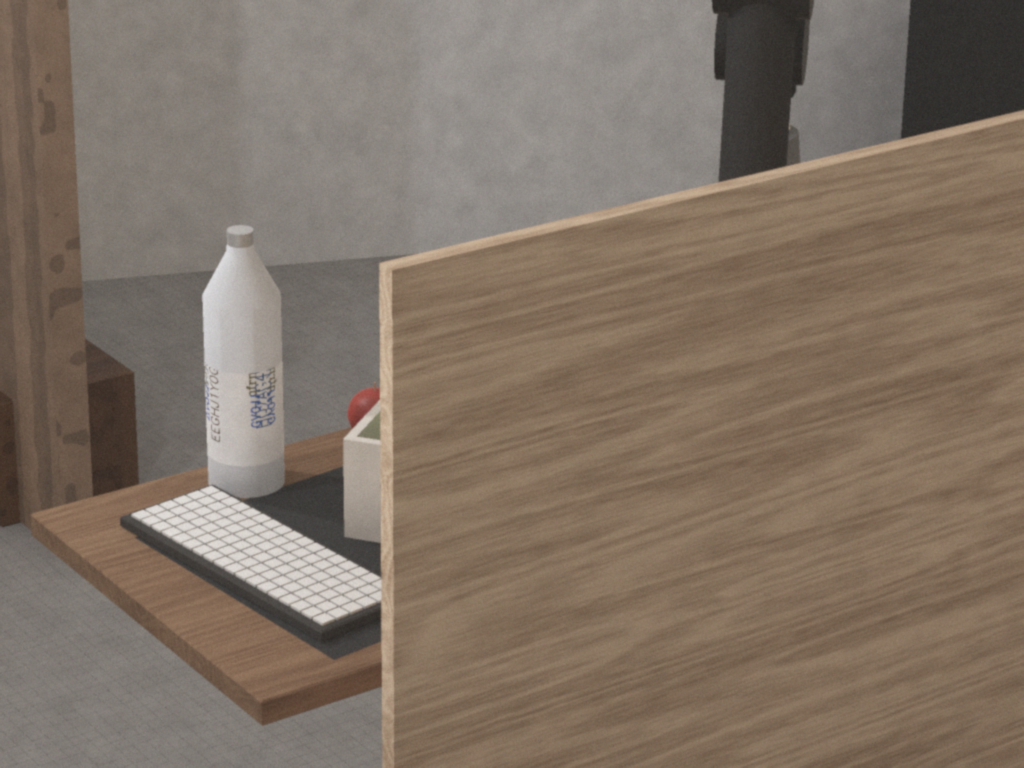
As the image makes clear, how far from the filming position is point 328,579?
10.228 ft

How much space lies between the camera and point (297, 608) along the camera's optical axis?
3056mm

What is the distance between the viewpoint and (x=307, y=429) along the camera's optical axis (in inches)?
218.37

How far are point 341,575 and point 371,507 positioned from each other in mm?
121

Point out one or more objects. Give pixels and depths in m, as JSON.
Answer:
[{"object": "bottle", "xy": [243, 372], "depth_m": 3.273}]

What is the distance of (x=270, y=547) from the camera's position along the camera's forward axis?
3.185 meters

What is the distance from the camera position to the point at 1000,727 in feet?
10.493

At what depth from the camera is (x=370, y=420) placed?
3247 mm

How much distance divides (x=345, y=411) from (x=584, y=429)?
2.965 meters

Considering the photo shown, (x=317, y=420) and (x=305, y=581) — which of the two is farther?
(x=317, y=420)

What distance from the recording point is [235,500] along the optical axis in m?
3.291

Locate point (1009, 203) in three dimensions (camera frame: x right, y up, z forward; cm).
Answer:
(49.8, 18.1, 291.8)

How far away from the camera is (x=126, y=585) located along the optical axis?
10.289ft

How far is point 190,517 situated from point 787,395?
768mm

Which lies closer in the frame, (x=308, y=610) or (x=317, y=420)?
(x=308, y=610)

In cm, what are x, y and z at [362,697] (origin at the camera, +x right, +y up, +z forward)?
(-23.7, -49.7, 461.6)

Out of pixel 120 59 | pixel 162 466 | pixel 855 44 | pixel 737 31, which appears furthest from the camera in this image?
pixel 855 44

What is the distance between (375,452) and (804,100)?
347.3cm
